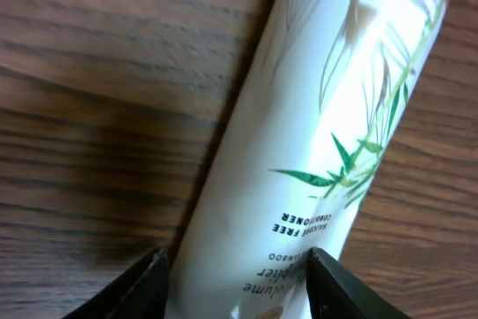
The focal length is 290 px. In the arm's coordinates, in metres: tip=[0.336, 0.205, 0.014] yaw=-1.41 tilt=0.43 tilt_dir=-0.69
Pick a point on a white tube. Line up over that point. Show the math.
White tube: at (343, 48)
Going straight down, the gripper lands at: (235, 263)
Gap right in the image ~ 0.020 m
Gap up in the image ~ 0.066 m
Image right, in the arm's axes = (cos(yaw), sin(yaw)) = (cos(-1.41), sin(-1.41)) = (0.160, -0.987)
Image up, in the arm's axes = (-sin(yaw), cos(yaw)) = (0.987, 0.160)
Move = gap right * image right + gap up * image up = 0.020 * (0.160, -0.987) + 0.066 * (0.987, 0.160) = (0.068, -0.009) m
Goal = tip + move = (0.336, 0.205) + (0.068, -0.009) = (0.404, 0.196) m
Length of the move = sqrt(0.068**2 + (-0.009)**2) = 0.069 m
Lined up to begin with (within 0.02 m)? 0.069 >= 0.02, so no
